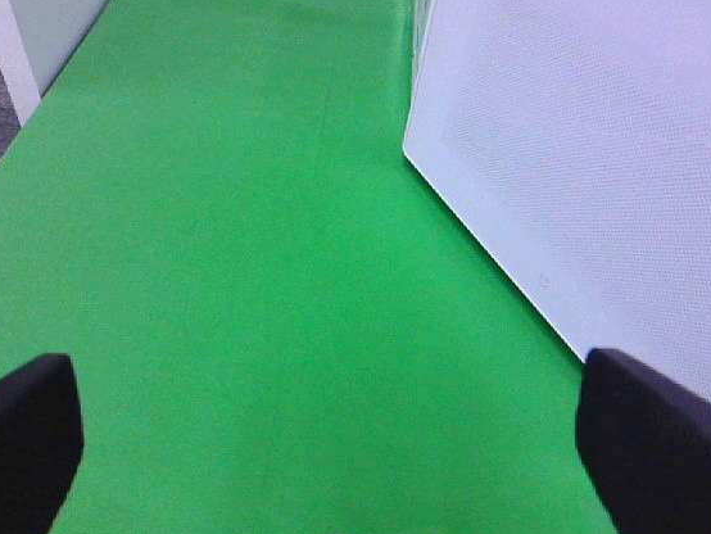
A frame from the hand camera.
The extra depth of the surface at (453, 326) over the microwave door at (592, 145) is 0.092 m.
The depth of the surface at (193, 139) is 0.546 m.
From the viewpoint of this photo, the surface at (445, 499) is 0.372 m away.
